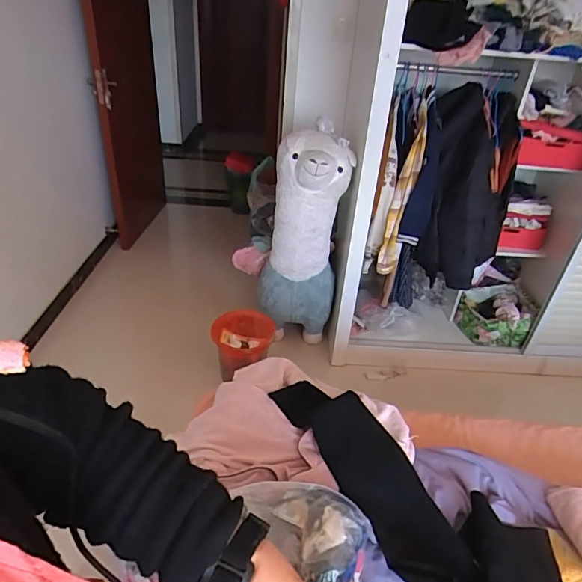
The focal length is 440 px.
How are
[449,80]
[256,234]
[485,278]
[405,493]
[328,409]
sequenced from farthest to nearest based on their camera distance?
1. [485,278]
2. [256,234]
3. [449,80]
4. [328,409]
5. [405,493]

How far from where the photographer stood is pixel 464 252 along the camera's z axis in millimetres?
1636

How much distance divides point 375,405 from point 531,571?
0.39 m

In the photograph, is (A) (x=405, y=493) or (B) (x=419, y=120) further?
(B) (x=419, y=120)

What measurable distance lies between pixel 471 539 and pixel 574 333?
1574mm

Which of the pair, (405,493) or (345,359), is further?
(345,359)

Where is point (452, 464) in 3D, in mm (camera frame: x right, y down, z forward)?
(348, 375, 946)

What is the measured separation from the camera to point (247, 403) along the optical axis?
101.4 cm

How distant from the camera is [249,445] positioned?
0.94 m

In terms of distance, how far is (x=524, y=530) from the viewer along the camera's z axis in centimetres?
84.4

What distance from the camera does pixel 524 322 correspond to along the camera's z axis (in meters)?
2.02

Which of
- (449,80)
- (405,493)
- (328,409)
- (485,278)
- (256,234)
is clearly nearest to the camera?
(405,493)

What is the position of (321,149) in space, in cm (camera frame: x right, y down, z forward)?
(10.1, -47.2, 146.9)

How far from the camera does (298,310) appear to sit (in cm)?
199.6

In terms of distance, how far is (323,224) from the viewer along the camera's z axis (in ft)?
5.31

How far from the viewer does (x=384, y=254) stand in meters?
1.83

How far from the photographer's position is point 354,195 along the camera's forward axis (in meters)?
2.00

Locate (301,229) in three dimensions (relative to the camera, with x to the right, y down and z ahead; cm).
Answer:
(4.1, -23.2, 164.9)

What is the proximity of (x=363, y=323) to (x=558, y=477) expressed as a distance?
3.801 ft

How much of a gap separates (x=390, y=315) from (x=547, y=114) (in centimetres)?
107.0

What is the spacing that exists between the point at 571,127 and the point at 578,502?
148.1 centimetres

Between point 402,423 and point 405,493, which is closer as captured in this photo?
point 405,493

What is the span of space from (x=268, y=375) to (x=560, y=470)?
740 mm
